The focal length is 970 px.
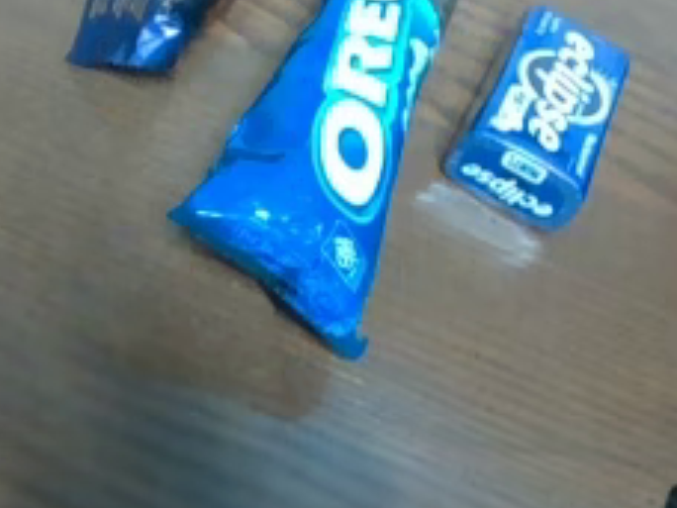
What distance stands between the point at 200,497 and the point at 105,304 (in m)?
0.053

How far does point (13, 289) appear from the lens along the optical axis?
0.758 ft

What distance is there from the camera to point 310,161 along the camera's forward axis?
238 mm

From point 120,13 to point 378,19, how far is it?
2.89 inches

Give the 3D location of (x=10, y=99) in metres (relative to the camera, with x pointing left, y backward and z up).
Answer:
(0.093, -0.262, 0.044)

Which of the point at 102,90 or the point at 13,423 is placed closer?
the point at 13,423

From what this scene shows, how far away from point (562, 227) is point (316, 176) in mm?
105

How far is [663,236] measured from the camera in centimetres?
32.6

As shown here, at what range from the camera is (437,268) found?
0.284m

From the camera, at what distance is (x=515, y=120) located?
0.296 meters

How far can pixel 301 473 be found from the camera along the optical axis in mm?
233

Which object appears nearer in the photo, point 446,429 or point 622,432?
point 446,429

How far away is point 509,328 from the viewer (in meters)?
0.281

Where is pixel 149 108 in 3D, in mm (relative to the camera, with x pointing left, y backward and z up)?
(56, -278, 43)

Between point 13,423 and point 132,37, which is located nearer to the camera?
point 13,423

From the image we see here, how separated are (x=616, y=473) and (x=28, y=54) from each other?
19.9cm

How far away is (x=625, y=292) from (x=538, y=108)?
0.061m

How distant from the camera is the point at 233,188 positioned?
0.761 ft

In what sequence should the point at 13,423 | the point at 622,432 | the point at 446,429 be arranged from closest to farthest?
the point at 13,423, the point at 446,429, the point at 622,432

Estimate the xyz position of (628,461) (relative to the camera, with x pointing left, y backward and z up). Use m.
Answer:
(-0.074, -0.270, -0.054)

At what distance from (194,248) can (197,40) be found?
79 mm

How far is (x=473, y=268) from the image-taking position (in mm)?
289

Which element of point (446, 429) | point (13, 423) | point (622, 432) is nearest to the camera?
point (13, 423)
